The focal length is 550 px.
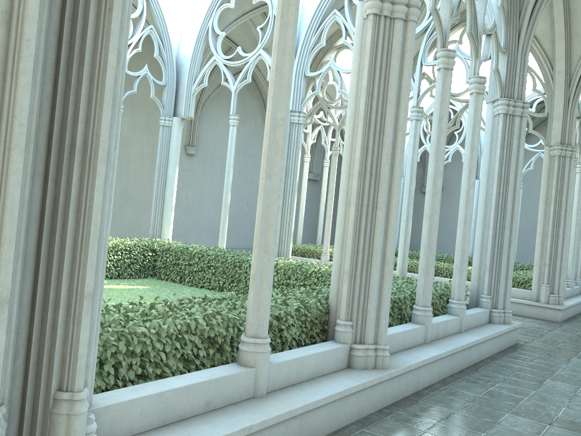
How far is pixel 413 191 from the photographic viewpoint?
10339mm

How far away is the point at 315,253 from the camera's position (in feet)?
57.2

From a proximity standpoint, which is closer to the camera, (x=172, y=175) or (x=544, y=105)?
(x=172, y=175)

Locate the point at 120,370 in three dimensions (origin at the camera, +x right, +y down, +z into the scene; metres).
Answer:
(-1.14, 1.02, 3.71)

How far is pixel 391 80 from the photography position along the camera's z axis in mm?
5466

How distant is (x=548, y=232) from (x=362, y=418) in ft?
31.6

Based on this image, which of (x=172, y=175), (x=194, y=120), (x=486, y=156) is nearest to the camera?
(x=486, y=156)

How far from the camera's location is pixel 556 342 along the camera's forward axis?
32.6 ft

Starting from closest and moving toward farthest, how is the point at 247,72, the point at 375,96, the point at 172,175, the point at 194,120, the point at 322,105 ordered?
the point at 375,96 < the point at 247,72 < the point at 172,175 < the point at 322,105 < the point at 194,120

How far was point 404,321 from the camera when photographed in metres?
7.40

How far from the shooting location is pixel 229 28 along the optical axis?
1436 centimetres

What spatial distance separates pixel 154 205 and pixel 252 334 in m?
10.4

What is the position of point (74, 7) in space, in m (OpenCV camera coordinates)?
(-1.06, -1.03, 2.70)

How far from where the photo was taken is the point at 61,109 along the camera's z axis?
270 cm

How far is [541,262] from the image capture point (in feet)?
43.0

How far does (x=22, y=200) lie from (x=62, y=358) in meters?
0.80

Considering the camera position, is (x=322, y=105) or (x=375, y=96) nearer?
(x=375, y=96)

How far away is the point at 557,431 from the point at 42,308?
474cm

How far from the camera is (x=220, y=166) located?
863 inches

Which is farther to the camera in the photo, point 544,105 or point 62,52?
point 544,105

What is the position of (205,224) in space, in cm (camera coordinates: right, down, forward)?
(-329, 25, 2153)

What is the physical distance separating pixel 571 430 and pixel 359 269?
2498 mm

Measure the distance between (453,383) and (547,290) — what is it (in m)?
7.48
